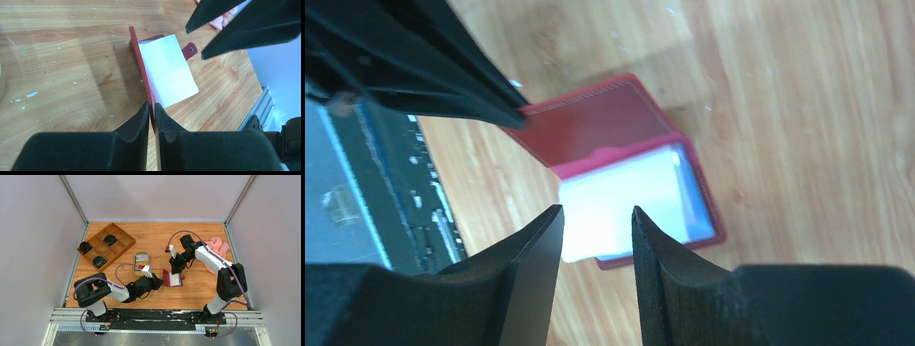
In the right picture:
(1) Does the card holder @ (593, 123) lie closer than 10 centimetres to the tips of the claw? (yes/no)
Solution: Yes
